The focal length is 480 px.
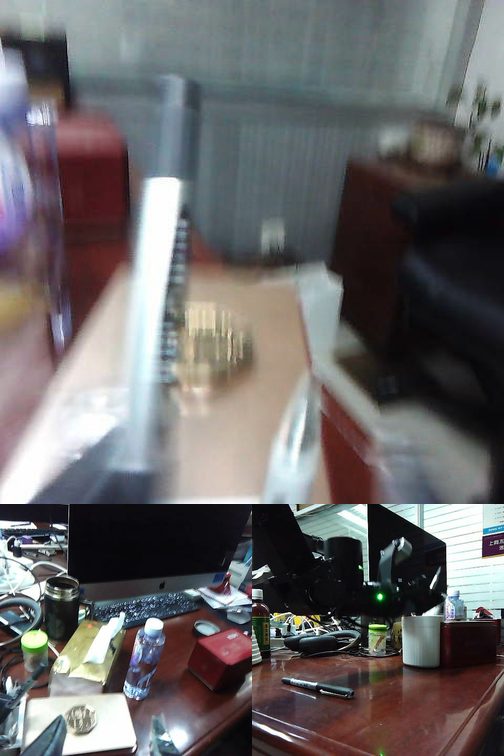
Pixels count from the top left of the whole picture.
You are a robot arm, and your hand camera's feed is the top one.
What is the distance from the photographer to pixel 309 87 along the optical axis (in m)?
1.476

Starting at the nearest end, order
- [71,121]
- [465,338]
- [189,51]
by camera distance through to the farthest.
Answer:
[71,121] → [465,338] → [189,51]

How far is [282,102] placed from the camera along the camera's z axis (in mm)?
1427

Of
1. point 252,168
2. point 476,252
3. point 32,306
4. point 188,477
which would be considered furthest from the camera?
point 252,168

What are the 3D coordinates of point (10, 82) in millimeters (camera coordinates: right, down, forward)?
(-129, -92, 271)

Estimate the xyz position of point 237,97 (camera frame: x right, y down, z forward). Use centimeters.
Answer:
(-3.9, -44.1, 136.9)

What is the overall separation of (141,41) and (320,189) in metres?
0.696

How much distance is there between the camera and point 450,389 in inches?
55.46

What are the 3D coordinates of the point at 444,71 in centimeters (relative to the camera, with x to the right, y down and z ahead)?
(67.6, -63.4, 163.2)

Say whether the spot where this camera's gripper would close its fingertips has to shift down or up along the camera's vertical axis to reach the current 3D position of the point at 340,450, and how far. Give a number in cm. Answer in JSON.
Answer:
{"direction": "down", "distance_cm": 7.4}

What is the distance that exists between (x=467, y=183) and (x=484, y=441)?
27.56 inches

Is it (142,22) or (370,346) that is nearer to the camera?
(142,22)

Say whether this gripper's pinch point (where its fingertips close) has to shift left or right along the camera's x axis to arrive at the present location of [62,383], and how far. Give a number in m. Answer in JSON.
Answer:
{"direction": "left", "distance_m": 0.065}

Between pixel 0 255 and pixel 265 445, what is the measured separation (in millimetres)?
211

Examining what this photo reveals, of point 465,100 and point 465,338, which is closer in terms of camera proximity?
point 465,338

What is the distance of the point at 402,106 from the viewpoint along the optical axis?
1615 millimetres

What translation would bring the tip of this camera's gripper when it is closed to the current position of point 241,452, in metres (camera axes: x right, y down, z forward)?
(-0.002, 0.025, 0.055)

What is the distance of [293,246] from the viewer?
164.8cm

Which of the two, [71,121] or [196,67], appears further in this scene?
[196,67]

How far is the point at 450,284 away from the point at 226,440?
95.2cm

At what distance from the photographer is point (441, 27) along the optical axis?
1.569m

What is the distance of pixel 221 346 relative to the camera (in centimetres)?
19.2

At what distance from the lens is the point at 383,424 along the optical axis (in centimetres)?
128.9

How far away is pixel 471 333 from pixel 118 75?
105.1 cm

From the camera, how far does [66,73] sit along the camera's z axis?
3.712ft

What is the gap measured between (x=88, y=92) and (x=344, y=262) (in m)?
0.945

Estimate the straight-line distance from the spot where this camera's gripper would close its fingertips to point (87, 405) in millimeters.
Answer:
89
